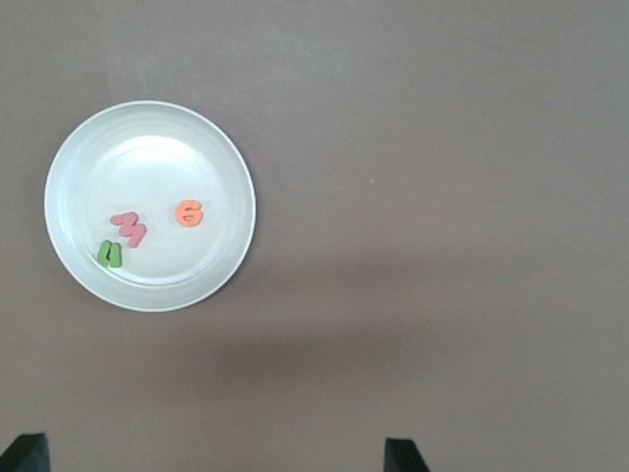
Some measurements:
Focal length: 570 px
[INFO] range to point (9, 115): 52cm
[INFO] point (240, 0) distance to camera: 52cm
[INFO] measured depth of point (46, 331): 55cm
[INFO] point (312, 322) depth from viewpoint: 58cm
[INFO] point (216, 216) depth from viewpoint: 55cm
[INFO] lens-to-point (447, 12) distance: 54cm
